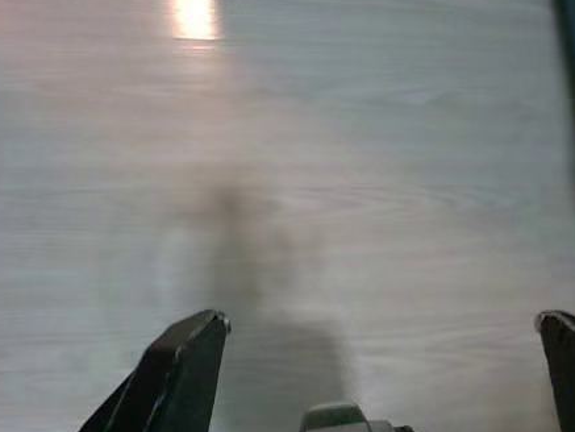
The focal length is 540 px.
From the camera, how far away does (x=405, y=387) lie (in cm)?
49.5

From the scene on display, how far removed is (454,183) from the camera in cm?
56.3

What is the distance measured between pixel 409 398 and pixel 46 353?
33.5 cm

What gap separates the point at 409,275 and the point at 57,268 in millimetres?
339

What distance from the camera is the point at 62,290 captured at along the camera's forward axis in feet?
1.733

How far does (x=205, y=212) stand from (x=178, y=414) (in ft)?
1.565

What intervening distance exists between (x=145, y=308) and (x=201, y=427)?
0.447 metres

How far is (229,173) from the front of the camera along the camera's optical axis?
567 mm

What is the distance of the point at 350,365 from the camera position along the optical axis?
1.652ft

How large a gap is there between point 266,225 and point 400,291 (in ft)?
0.489

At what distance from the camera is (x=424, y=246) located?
1.768ft

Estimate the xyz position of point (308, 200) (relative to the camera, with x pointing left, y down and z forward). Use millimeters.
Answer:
(-22, -15, 556)

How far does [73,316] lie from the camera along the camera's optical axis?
0.520 m

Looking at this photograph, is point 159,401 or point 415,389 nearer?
point 159,401

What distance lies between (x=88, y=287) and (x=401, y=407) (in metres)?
0.316

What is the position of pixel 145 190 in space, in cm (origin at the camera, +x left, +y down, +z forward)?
(14.1, -2.5, 56.2)

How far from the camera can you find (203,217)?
1.812 feet

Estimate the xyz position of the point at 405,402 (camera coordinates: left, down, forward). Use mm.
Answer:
(-111, 175, 491)

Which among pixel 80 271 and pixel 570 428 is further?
pixel 80 271

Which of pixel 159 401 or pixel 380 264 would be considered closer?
pixel 159 401

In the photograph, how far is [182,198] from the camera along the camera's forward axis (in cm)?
55.9
